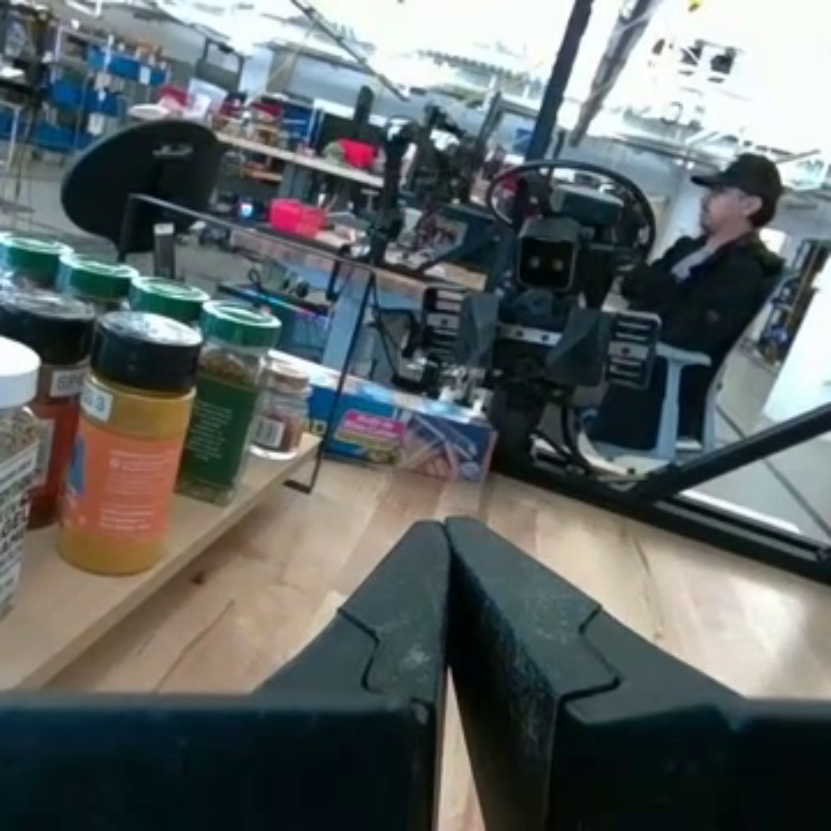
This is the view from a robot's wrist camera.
Should someone behind the camera, looking the same way, grab the green-lidded jar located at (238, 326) with their right or left hand to avoid reaching across their body? Return JSON.
Answer: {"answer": "left"}
To push the green-lidded jar aside, should the gripper travel along the right or left part of the frame? Return JSON.
Answer: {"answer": "left"}
